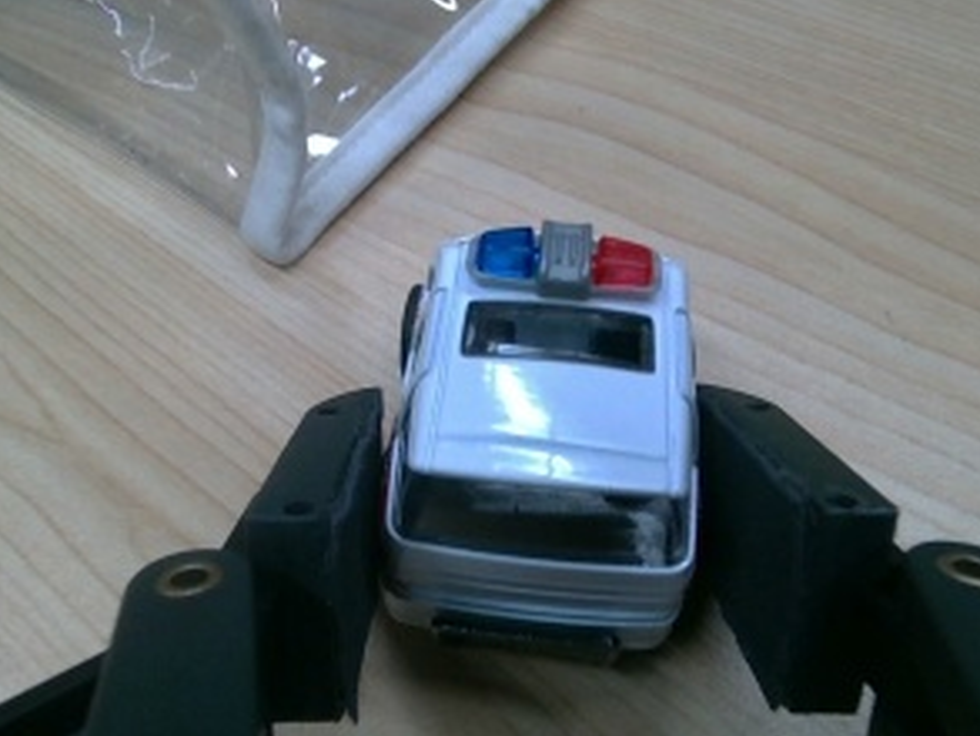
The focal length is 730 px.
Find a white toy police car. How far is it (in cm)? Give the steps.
Pixel: (546, 349)
Endpoints: (532, 643), (561, 226)
Span in pixels = sqrt((561 - 532)**2 + (643 - 226)**2) = 418 px
Actual span ~ 5.0 cm
Depth = focal length * actual span / span in pixels = 730 * 5.0 / 418 = 8.7 cm
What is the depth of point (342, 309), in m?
0.13
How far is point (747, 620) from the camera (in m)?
0.08
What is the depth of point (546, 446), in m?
0.08
